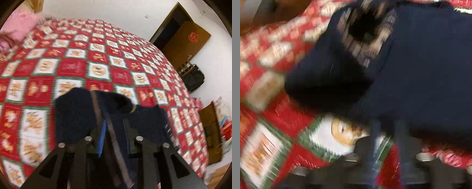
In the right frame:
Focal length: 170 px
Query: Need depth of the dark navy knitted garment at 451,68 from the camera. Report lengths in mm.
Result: Estimated at 171mm.
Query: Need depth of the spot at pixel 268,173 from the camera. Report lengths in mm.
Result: Estimated at 154mm.
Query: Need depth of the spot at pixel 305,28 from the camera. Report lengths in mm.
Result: Estimated at 419mm.
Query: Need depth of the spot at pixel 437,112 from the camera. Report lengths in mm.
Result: Estimated at 142mm.
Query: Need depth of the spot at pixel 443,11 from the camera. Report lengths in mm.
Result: Estimated at 260mm.
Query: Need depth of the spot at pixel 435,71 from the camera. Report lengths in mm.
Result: Estimated at 175mm.
